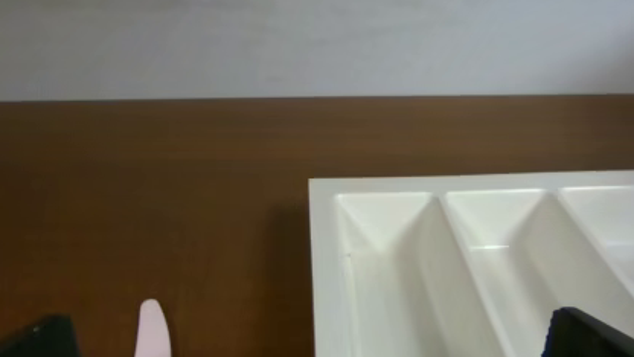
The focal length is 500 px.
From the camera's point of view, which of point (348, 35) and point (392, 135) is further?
point (348, 35)

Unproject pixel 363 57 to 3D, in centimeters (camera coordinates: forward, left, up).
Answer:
(59.0, -5.6, 14.6)

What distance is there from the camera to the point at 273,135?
533 mm

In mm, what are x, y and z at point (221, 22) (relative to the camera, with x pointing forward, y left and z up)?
(566, 110, 181)

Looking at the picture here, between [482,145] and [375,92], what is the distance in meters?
0.16

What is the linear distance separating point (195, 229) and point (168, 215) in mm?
33

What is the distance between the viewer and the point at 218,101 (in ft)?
2.00

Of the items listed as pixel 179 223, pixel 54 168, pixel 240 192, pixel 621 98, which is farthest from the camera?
pixel 621 98

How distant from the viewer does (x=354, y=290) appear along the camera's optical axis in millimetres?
347

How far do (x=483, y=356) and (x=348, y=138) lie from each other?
0.30m

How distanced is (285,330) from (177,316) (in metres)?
0.07

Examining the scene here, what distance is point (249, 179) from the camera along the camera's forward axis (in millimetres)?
463

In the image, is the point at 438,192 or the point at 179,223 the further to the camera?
the point at 179,223

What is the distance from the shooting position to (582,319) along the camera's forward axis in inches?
3.38

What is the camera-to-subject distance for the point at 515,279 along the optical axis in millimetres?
350

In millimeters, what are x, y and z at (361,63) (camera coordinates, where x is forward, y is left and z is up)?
(593, -54, 139)

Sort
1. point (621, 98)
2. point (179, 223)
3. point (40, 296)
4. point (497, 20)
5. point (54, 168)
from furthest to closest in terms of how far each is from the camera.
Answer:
point (621, 98)
point (497, 20)
point (54, 168)
point (179, 223)
point (40, 296)

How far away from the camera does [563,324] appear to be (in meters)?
0.09

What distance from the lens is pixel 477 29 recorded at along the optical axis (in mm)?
574

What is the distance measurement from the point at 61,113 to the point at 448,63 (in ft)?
1.54

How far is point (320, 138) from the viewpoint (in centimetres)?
52.8

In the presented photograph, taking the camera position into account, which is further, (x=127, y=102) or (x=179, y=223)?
(x=127, y=102)

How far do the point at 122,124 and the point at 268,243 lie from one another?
28.1cm
